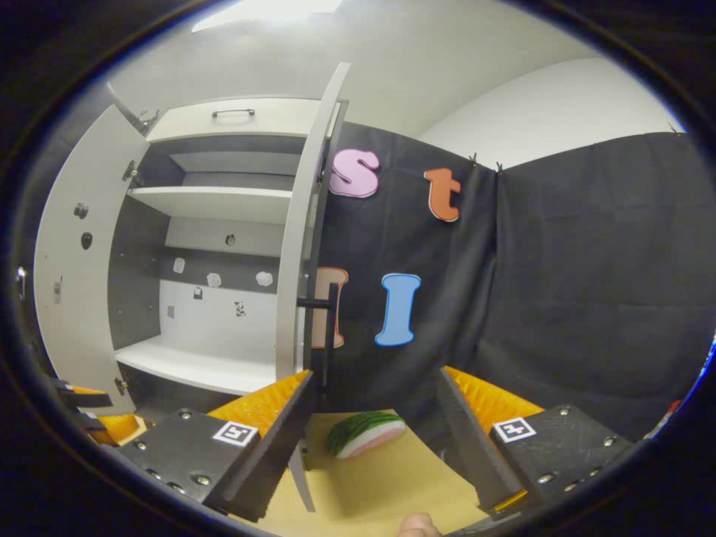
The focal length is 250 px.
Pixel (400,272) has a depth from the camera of 87.5 centimetres.
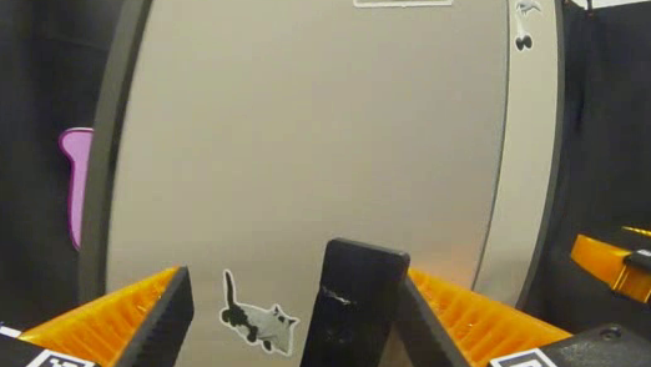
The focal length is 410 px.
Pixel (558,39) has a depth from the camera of 43.5 centimetres.
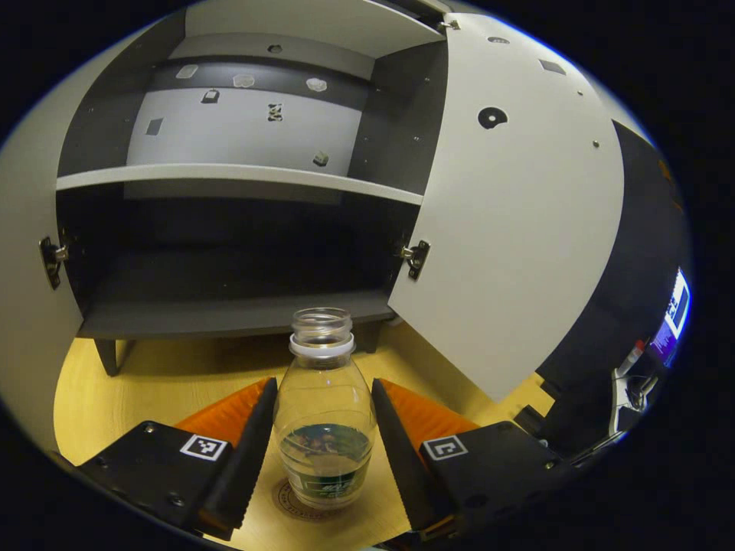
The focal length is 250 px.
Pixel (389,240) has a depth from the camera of 39.9 centimetres.
